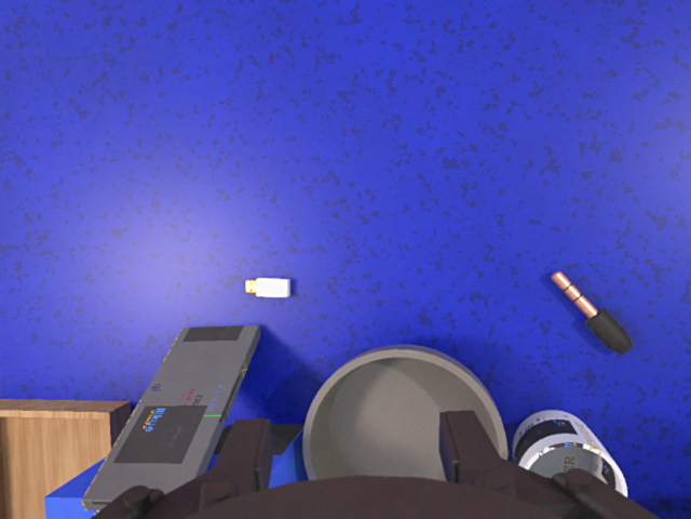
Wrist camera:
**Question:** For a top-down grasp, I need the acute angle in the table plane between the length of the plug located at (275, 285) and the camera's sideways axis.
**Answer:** 1°

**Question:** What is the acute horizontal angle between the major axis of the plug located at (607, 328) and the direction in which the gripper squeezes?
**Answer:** 49°

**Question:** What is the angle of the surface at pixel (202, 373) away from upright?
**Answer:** 27°

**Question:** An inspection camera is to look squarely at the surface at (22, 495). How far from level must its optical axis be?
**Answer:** 90°

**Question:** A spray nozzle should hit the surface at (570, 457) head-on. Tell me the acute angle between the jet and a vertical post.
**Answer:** 0°

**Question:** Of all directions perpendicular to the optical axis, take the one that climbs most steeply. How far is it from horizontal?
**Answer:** 11°

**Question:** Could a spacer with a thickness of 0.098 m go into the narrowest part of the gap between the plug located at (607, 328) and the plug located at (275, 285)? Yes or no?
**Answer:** yes

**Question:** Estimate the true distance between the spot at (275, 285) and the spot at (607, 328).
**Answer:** 0.180 m

